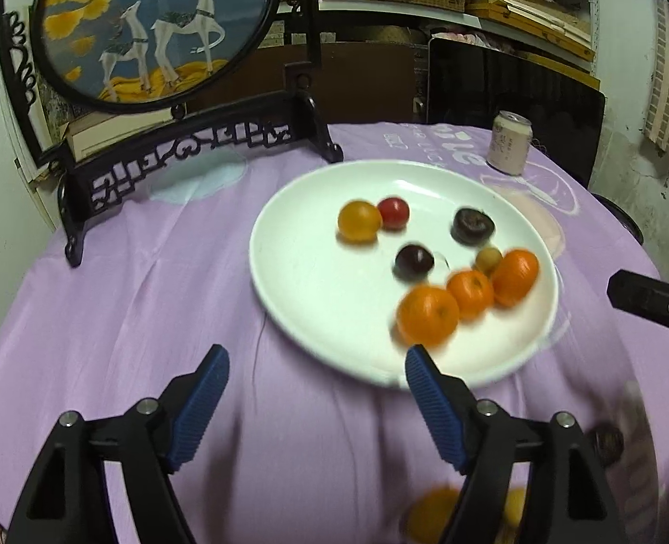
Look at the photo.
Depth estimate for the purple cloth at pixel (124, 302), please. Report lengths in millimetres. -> 217 mm.
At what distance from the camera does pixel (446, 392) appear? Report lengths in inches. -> 3.3 in.
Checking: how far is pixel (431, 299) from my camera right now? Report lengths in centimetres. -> 16.7 cm.
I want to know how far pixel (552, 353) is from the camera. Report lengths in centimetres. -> 18.1 cm.
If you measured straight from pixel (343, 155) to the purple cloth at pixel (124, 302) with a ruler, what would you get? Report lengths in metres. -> 0.338 m.
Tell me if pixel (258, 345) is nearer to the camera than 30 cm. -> Yes.
